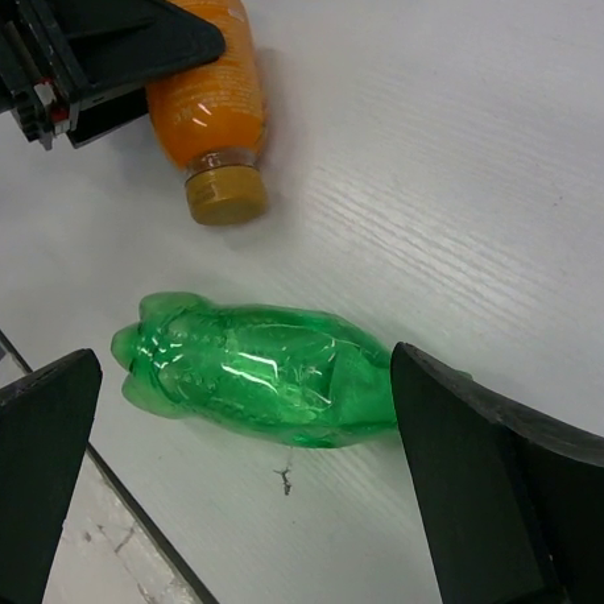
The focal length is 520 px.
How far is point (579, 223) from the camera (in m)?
0.217
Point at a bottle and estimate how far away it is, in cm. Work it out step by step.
Pixel: (209, 108)
Opposite edges: (151, 114), (263, 95)
Size in pixels = √((263 − 151)² + (114 − 95)²) = 114 px
Real size ≈ 5.8 cm
Distance from the camera = focal length × real size ÷ size in pixels = 520 × 5.8 ÷ 114 = 26.5 cm
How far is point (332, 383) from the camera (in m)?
0.212
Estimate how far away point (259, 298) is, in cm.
28.5
